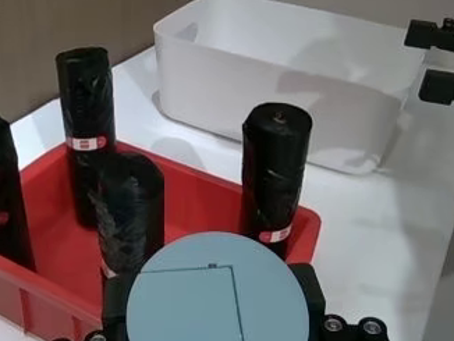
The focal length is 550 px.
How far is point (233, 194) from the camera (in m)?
0.466
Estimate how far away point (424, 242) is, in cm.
50.7
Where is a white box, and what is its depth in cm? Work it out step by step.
Location: (219, 57)
Edges: (156, 46), (399, 107)
Size in the image = sqrt((399 - 156)^2 + (107 - 46)^2) = 251 px
True size: about 27.6 cm
Distance from the camera = focal length * true size / size in the image = 550 * 27.6 / 251 = 60.5 cm
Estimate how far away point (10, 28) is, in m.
0.632
